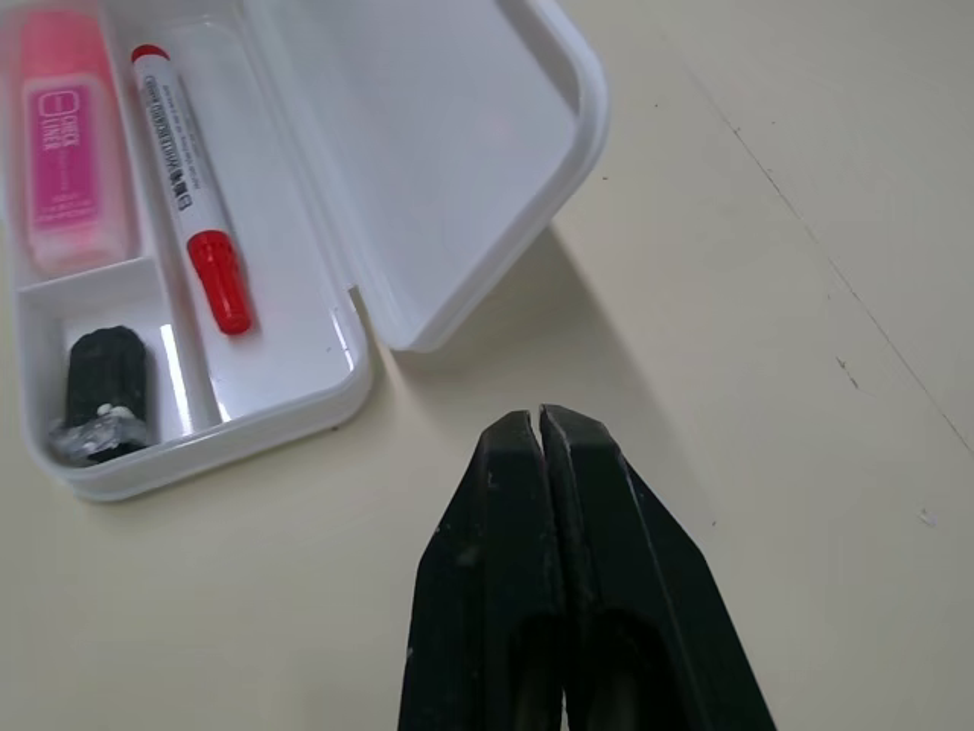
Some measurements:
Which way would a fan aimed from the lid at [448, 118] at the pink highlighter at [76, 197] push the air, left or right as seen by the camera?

left

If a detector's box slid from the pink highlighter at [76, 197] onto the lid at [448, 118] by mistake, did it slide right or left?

right

